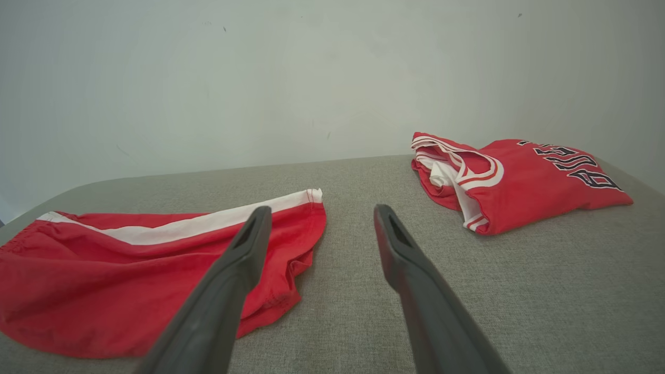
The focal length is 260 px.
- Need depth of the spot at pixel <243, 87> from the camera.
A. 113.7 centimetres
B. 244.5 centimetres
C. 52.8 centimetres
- C.
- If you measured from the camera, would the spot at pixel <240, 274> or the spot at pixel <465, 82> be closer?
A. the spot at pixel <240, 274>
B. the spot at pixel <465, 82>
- A.
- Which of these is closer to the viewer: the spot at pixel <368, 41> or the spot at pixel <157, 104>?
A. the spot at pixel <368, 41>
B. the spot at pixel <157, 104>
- A.
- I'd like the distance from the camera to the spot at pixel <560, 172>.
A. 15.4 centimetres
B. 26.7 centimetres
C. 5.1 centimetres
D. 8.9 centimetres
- B.
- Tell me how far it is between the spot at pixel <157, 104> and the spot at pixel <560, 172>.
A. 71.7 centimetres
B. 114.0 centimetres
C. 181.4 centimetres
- A.
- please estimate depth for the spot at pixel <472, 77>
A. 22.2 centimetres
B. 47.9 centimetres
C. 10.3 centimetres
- B.
